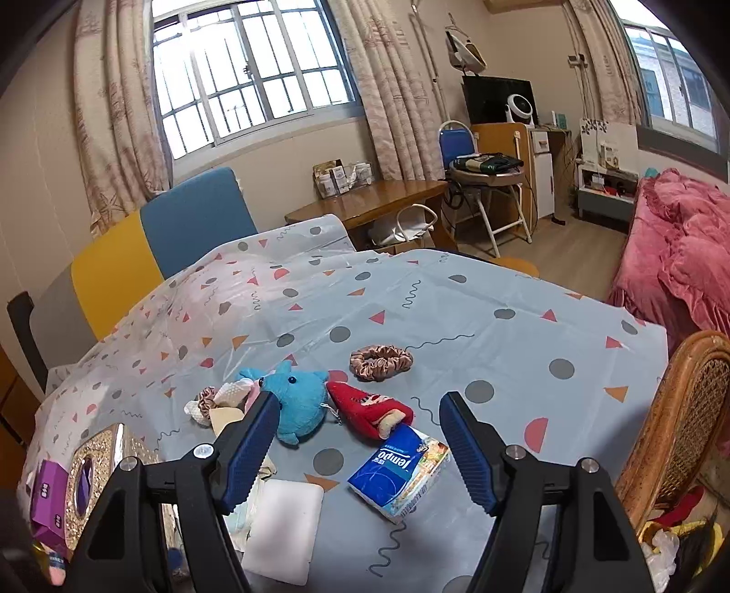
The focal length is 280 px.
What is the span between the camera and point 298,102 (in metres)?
1.122

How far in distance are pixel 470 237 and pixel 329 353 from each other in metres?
1.610

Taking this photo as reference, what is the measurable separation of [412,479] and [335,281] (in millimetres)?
426

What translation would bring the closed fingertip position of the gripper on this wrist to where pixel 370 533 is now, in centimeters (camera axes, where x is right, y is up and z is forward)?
(0.9, -13.8, 5.1)

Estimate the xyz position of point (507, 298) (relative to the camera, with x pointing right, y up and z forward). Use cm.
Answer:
(22.1, 3.1, 37.2)

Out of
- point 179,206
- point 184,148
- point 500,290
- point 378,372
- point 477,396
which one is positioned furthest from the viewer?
point 184,148

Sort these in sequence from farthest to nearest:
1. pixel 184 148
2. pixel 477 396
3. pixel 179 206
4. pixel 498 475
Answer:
pixel 184 148 → pixel 179 206 → pixel 477 396 → pixel 498 475

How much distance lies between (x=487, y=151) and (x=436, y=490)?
2.013 meters

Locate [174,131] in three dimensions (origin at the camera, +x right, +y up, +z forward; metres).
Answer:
(-0.857, 0.875, 0.875)

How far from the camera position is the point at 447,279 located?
446mm

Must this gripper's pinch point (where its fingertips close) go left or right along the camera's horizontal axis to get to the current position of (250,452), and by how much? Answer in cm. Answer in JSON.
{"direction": "left", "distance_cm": 3.9}

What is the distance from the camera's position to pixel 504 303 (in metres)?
0.364

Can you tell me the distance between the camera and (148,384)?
17.72 inches

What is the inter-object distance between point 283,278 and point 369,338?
0.284 m

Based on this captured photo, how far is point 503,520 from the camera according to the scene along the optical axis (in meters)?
0.045

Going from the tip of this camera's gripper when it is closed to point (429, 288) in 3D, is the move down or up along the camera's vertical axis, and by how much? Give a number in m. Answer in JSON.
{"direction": "up", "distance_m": 0.085}

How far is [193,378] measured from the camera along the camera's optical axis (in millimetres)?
410

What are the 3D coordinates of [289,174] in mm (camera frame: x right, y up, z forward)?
(-326, 684, 1177)

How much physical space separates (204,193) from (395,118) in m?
0.923

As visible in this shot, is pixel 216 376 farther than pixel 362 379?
Yes

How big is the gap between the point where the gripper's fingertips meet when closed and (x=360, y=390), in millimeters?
165

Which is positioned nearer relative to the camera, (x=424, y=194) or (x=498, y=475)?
(x=498, y=475)

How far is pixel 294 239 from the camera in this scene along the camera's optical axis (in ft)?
2.446

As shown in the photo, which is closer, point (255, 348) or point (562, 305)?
point (562, 305)

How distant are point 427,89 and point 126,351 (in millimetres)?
1814

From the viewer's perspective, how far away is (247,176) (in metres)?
1.086

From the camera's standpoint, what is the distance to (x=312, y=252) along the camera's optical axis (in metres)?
0.749
